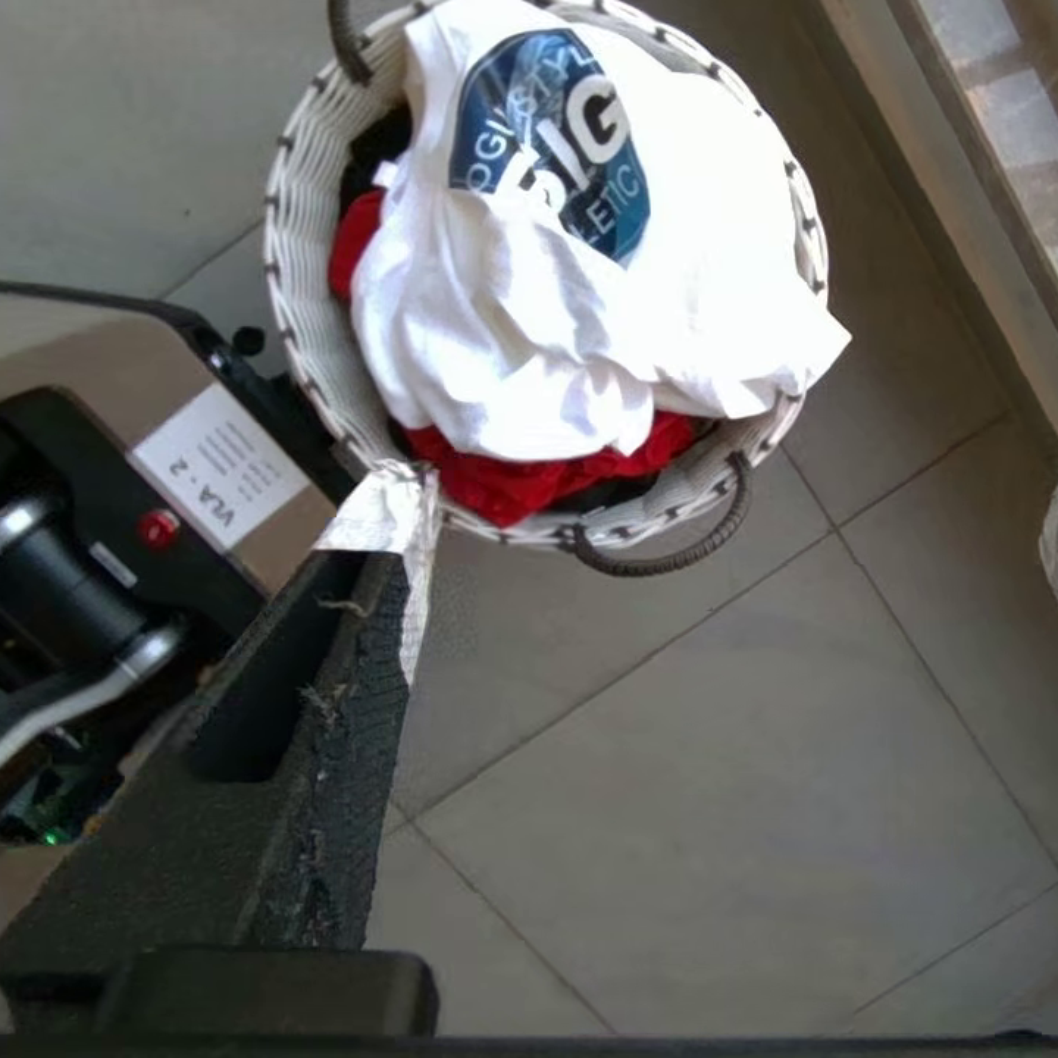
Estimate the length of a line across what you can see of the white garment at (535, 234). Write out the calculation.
Physical size ≈ 29.0 cm
Endpoints: (385, 202), (811, 294)
Size in the image = sqrt((811 - 385)^2 + (294 - 202)^2) = 436 px
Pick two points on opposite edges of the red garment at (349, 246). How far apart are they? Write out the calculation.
Physical size ≈ 8.2 cm
Endpoints: (332, 292), (373, 189)
Size in the image = sqrt((373 - 332)^2 + (292 - 189)^2) = 111 px
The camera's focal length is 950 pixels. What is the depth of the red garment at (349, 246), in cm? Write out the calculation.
Distance = focal length * physical size / size in the image = 950 * 8.2 / 111 = 70.2 cm
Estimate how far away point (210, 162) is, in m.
0.95
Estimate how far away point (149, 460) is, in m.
0.76
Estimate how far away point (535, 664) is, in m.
1.17
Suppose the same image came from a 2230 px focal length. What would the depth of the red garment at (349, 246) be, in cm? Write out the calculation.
Distance = focal length * physical size / size in the image = 2230 * 8.2 / 111 = 164.7 cm
